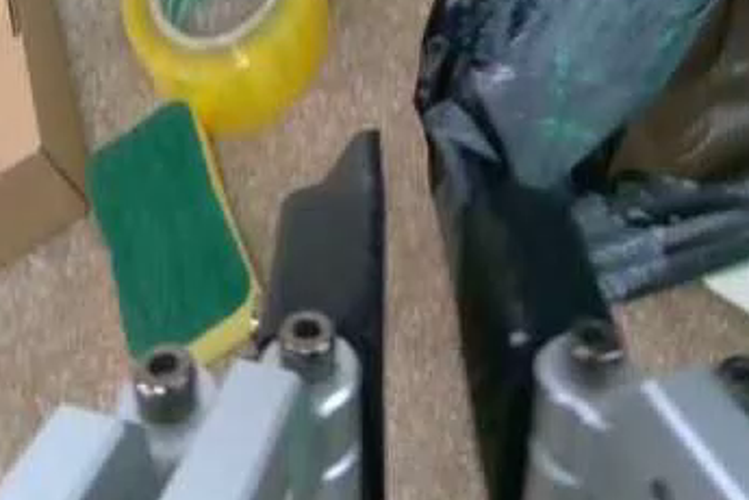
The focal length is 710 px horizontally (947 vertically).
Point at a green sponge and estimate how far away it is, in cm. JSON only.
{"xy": [185, 283], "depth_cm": 36.9}
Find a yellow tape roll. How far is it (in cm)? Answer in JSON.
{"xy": [239, 77], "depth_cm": 40.0}
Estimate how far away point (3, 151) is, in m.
0.372
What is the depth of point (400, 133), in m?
0.411
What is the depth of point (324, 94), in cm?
42.8
